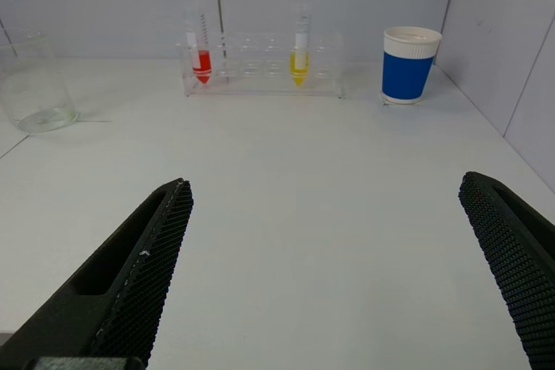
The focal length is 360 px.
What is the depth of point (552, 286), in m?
0.078
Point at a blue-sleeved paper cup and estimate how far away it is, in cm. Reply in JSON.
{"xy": [411, 42], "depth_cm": 45.6}
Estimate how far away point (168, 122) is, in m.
0.463
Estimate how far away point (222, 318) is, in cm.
23.9
